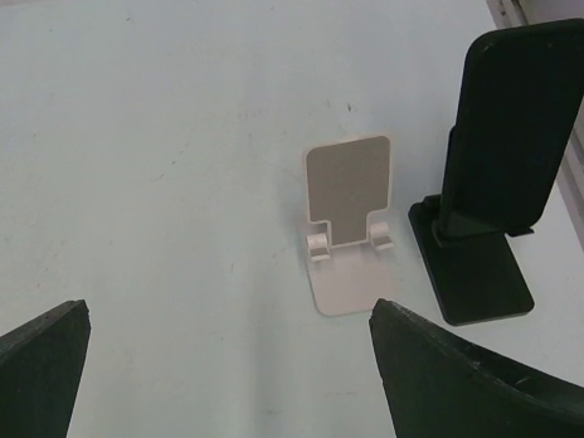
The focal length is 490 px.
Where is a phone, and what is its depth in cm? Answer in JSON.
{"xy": [522, 126], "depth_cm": 31.2}
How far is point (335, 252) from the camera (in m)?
0.428
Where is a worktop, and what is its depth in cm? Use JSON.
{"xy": [140, 329], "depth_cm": 42.3}
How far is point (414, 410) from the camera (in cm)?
11.5
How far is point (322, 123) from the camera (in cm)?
50.0
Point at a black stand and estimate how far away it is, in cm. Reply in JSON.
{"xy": [478, 282], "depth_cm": 40.0}
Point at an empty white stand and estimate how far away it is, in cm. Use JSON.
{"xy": [346, 219], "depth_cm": 37.9}
